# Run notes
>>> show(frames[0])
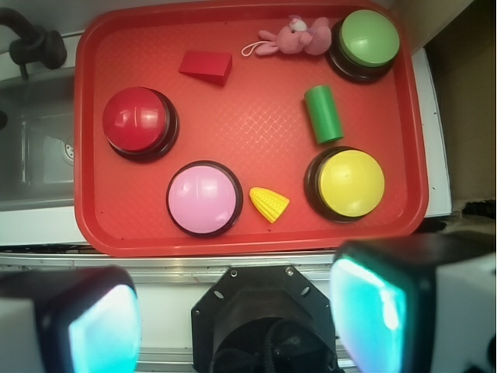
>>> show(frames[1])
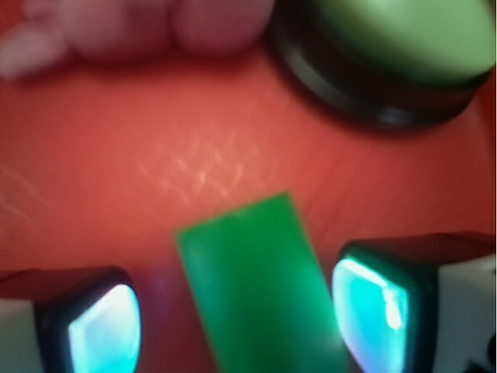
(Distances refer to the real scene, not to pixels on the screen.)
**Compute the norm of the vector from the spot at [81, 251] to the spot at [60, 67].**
About 6.4cm.

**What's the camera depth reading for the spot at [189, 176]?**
About 8.4cm.

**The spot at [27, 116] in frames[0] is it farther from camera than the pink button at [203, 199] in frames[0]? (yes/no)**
Yes.

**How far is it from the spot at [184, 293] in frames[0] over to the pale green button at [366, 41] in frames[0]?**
About 35.2cm.

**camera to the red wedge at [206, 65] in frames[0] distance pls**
About 29.5cm.

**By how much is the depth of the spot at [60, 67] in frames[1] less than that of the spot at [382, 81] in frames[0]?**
22.3cm.

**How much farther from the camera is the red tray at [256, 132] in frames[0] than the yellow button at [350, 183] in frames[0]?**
About 4.1cm.

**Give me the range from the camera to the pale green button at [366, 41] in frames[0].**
About 27.6cm.

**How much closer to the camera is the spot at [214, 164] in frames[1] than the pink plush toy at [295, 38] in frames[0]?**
19.7cm.

